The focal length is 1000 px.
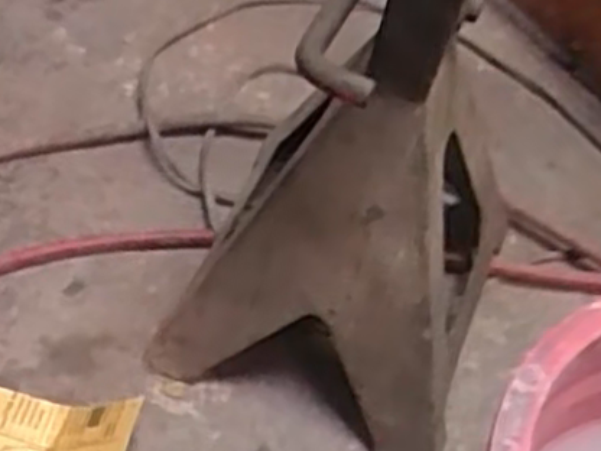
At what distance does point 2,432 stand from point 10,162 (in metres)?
0.26

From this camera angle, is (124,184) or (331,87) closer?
(331,87)

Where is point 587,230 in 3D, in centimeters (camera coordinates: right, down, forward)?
(24.6, 0.4, 87.8)

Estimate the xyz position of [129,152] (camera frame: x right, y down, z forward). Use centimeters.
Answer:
(-14.8, -6.3, 85.4)

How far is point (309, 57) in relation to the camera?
0.53m

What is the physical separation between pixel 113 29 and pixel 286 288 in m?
0.43

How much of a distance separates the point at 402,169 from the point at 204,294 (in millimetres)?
169

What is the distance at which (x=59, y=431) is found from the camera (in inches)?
26.47

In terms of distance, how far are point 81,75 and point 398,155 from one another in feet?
1.45

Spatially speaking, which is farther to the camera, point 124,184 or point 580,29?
point 580,29

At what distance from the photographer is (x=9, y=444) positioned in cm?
66.4

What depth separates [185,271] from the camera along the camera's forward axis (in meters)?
0.78

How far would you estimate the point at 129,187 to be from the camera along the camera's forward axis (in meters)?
0.84

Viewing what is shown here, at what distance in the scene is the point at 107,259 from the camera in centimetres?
78.3

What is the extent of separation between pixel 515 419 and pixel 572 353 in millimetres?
56

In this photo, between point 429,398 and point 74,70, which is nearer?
point 429,398

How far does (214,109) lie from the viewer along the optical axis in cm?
88.7

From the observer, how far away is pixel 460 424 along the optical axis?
729mm

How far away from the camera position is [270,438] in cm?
69.8

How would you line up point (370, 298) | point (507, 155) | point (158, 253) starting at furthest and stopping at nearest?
point (507, 155) > point (158, 253) > point (370, 298)

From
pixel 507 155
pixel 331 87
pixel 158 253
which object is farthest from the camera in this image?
pixel 507 155

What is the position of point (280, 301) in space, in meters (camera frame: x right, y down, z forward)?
(-0.013, 0.050, 0.660)
